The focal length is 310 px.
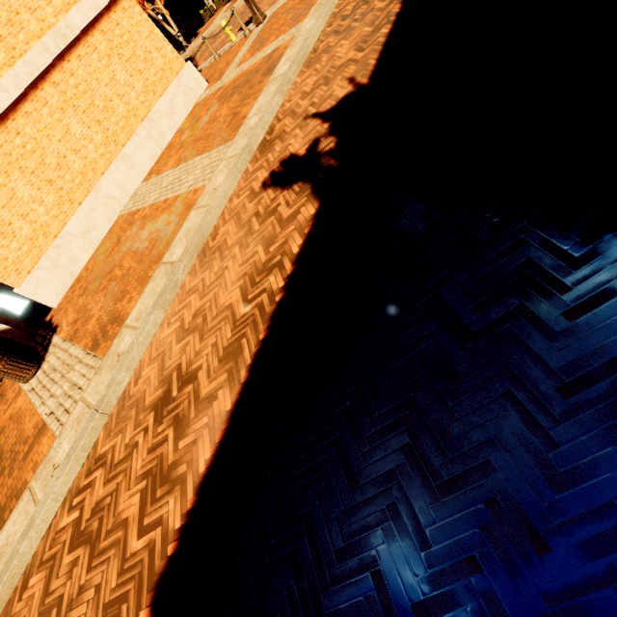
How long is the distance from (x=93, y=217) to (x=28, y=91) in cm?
320

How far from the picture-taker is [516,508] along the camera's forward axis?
1.58 m

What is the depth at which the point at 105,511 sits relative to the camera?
340 centimetres

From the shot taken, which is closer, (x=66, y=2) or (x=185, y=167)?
(x=185, y=167)

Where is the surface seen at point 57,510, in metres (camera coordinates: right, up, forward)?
(-3.21, -2.58, 3.94)

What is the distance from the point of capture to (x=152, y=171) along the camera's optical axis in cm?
972

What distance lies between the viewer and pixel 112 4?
9.08m

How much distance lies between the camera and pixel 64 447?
14.2 feet

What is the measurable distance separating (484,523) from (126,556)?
3.18m

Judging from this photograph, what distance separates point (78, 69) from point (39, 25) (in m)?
1.05

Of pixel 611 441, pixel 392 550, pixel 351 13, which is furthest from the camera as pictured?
pixel 351 13

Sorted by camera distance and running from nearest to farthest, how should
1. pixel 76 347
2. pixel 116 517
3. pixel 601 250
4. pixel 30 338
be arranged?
pixel 601 250
pixel 116 517
pixel 76 347
pixel 30 338

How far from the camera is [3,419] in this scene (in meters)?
6.45

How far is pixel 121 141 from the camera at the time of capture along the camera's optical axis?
9.49 metres

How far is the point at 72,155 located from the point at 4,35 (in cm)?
272

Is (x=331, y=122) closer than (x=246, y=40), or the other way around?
(x=331, y=122)

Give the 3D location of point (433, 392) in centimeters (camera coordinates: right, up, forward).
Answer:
(84, -57, 207)

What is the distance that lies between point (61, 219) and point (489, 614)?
11109mm

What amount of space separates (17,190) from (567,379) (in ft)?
36.8

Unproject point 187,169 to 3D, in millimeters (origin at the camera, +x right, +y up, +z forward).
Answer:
(-2943, 3388, 7504)

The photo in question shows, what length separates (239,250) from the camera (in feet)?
14.7

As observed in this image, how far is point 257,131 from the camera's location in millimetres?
5977
